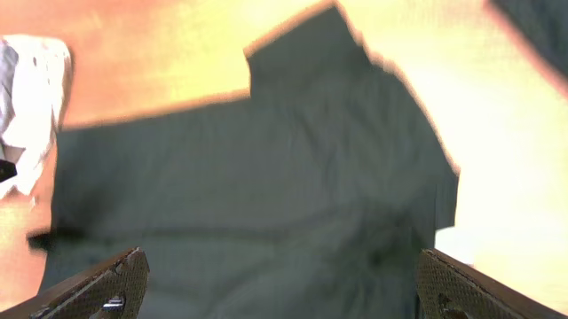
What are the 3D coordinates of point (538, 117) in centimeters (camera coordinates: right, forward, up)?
(29.5, 32.7, 4.7)

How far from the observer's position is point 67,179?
1.639ft

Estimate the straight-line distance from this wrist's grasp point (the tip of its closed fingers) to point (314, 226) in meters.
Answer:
0.285

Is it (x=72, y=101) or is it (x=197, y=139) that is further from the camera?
(x=72, y=101)

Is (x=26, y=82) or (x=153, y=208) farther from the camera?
(x=26, y=82)

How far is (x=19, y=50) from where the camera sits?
0.484m

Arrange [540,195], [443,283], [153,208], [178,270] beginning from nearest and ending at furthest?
[443,283], [540,195], [178,270], [153,208]

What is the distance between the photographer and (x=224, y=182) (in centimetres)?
41.7

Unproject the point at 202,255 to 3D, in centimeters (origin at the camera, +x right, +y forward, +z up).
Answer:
(-11.1, 40.6, -13.8)

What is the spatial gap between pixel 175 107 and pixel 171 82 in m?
0.046

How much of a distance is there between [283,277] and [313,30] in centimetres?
35.1

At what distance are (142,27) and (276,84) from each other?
293mm

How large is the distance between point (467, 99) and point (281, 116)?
0.776 feet

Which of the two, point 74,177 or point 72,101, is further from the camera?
point 72,101

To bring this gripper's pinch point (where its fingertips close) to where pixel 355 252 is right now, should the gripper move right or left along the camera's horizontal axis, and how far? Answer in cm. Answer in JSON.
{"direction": "right", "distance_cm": 9.1}

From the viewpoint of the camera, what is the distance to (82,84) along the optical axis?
1.751ft

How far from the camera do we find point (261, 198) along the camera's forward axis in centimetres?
39.8

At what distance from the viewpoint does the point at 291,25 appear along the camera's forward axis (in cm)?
43.7

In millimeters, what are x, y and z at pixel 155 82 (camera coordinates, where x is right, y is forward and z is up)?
(-213, 487, 129)

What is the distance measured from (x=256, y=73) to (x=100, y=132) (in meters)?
0.296

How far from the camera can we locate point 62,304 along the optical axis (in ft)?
0.198

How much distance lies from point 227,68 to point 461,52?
326 mm

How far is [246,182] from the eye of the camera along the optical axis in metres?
0.408

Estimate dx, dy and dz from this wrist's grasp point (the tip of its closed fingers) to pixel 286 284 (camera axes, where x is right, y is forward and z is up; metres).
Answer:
(0.007, 0.273, -0.127)

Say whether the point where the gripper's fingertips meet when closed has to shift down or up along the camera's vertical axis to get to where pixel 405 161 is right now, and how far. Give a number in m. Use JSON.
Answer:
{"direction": "up", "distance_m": 0.031}

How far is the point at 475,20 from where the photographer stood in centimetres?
36.6

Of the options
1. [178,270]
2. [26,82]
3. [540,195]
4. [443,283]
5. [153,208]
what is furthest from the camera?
[26,82]
